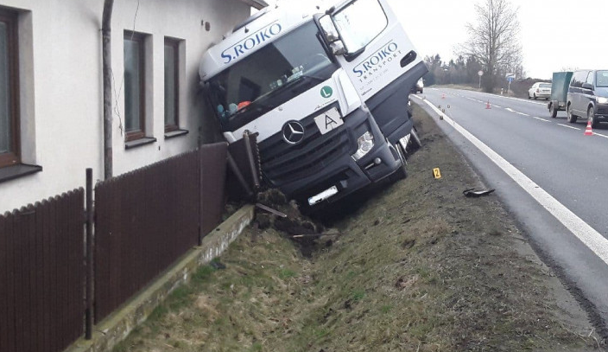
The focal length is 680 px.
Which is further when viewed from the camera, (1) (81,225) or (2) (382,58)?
(2) (382,58)

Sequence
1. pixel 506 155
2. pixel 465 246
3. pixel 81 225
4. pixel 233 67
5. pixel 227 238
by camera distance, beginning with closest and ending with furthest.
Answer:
pixel 81 225
pixel 465 246
pixel 227 238
pixel 233 67
pixel 506 155

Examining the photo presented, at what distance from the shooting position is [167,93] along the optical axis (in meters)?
10.6

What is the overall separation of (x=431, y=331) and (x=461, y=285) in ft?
2.78

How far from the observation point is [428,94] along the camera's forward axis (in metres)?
53.1

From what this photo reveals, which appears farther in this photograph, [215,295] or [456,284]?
[215,295]

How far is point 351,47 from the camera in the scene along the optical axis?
11.0 metres

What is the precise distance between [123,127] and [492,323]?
5.16 m

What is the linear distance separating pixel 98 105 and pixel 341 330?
143 inches

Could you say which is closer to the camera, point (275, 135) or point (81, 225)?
point (81, 225)

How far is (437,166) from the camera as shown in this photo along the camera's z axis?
12467mm

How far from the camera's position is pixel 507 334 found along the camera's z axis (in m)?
4.56

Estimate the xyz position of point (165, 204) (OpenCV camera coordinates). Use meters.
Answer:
(-1.40, 0.29, 6.87)

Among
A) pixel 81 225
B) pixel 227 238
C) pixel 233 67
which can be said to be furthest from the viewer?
pixel 233 67

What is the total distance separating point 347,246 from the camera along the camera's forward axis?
9390mm

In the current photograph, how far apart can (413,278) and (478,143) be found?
10754mm

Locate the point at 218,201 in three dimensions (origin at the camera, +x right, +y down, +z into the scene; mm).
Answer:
(-1166, 355, 9349)

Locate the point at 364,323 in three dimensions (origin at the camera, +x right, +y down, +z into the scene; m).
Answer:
(0.51, 1.24, 5.73)

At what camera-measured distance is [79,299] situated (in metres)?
5.02

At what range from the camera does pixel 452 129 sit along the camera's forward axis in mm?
19997

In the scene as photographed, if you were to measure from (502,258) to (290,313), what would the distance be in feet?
7.84

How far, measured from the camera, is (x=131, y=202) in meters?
5.95

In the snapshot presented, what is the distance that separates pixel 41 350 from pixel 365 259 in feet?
14.3
